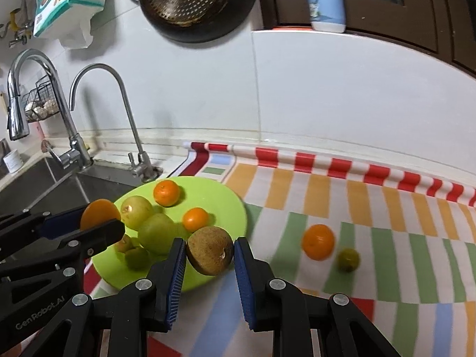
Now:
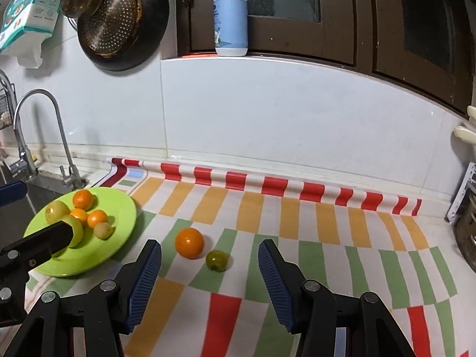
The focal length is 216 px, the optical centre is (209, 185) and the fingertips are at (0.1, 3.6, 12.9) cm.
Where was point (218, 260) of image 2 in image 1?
[353, 260]
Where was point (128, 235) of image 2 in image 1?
[242, 235]
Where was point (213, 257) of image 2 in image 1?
[347, 257]
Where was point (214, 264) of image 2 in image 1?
[349, 264]
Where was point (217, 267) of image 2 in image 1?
[351, 268]
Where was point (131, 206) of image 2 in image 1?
[234, 200]
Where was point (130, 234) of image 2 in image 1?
[244, 234]
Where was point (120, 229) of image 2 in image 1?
[228, 229]
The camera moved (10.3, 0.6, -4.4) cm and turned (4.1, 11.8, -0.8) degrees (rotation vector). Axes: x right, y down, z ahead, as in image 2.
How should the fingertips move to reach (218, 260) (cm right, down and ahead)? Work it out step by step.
Same point in image 1: (353, 260)
Lens distortion: too large to triangulate
Depth: about 25.2 cm
Right of the camera: about 1.1 cm
Down from the camera: about 9.2 cm
Offset = (right, down, depth) - fingertips = (1.1, 9.2, 25.2) - (0.1, 3.6, 12.9) = (1.0, 5.6, 12.3) cm
Between the fingers? no
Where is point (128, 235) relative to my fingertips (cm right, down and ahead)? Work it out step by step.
Same point in image 1: (242, 235)
Lens distortion: too large to triangulate
Depth: about 28.9 cm
Right of the camera: about -11.7 cm
Down from the camera: about 7.1 cm
Offset = (right, down, depth) - fingertips = (-11.7, 7.1, 28.9) - (0.1, 3.6, 12.9) = (-11.8, 3.5, 16.0) cm
Between the fingers? no
